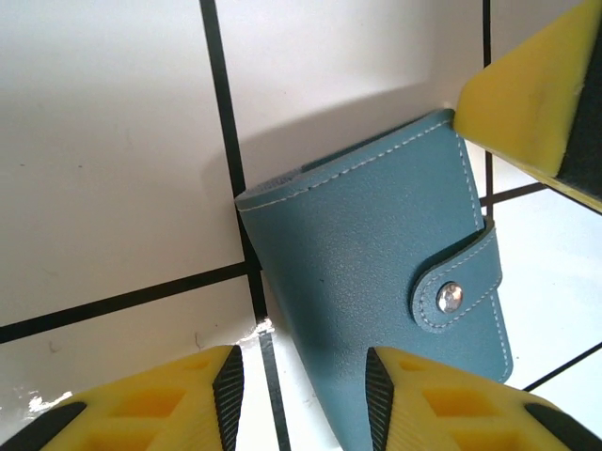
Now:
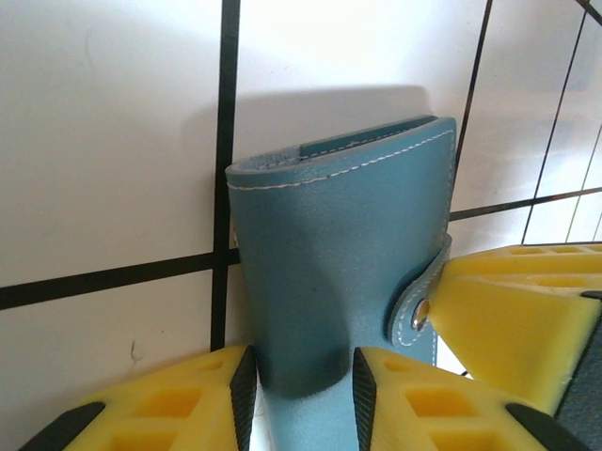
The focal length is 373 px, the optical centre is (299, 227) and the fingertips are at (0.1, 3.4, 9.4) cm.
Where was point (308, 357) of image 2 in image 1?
[332, 338]
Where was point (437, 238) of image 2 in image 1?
[466, 222]
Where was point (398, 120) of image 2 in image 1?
[404, 121]
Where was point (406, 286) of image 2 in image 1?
[424, 270]
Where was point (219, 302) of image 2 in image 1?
[259, 299]
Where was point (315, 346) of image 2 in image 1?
[335, 328]
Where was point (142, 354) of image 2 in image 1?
[204, 343]
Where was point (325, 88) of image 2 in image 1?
[319, 112]
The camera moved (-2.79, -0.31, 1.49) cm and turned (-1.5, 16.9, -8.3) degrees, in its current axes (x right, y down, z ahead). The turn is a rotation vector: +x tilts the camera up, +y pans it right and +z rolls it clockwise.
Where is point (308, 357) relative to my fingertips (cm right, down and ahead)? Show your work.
Same point in image 1: (332, 338)
Lens distortion: small
Corrected for the turn = (332, 338) rotated by (1.5, -16.9, 8.3) degrees = (205, 325)
Parallax in x = 205 - 308 = -103 px
Pixels from centre = 205 - 299 = -94 px
Depth = (focal length * move right - pixels from centre * move ahead) / parallax = (373 * (-2.79) - (-94) * 1.49) / (-103) = (-1040.67 - (-140.06)) / (-103) = -900.61 / (-103) = 8.7 cm
Right of the camera = (x - centre x) * depth / focal length = (308 - 299) * 8.7 / 373 = 0.2 cm
Down from the camera = (y - centre y) * depth / focal length = (357 - 227) * 8.7 / 373 = 3.0 cm
Offset = (right, down, depth) - fingertips = (0.2, 3.0, 8.7) - (0.1, 3.4, 9.4) = (0.1, -0.4, -0.7) cm
Between the fingers? yes
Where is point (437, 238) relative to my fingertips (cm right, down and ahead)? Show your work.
Same point in image 1: (466, 222)
Lens distortion: small
Corrected for the turn = (466, 222) rotated by (1.5, -16.9, 8.3) degrees = (346, 228)
Parallax in x = 346 - 437 = -91 px
Pixels from centre = 346 - 299 = 47 px
Depth = (focal length * move right - pixels from centre * move ahead) / parallax = (373 * (-2.79) - 47 * 1.49) / (-91) = (-1040.67 - 70.03) / (-91) = -1110.7 / (-91) = 12.2 cm
Right of the camera = (x - centre x) * depth / focal length = (437 - 299) * 12.2 / 373 = 4.5 cm
Down from the camera = (y - centre y) * depth / focal length = (238 - 227) * 12.2 / 373 = 0.4 cm
Offset = (right, down, depth) - fingertips = (4.5, 0.4, 12.2) - (0.1, 3.4, 9.4) = (4.4, -3.0, 2.8) cm
Between the fingers? no
